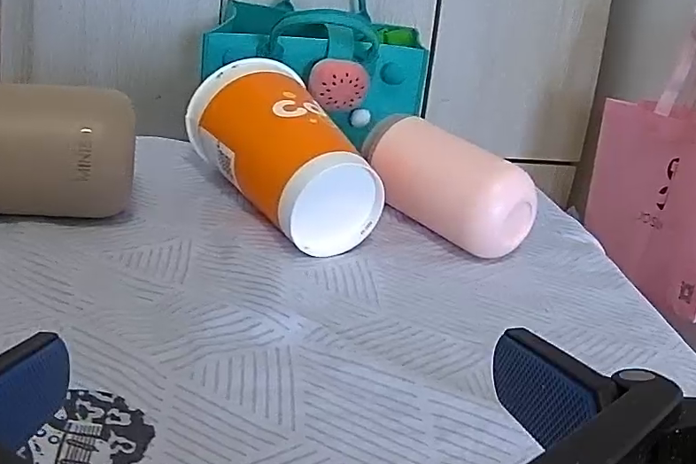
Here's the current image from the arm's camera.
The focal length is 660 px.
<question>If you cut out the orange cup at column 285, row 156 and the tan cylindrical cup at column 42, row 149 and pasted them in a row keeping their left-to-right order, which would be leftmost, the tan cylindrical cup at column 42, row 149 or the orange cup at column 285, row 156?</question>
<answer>the tan cylindrical cup</answer>
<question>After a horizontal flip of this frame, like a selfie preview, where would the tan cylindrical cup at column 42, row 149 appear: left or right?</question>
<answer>right</answer>
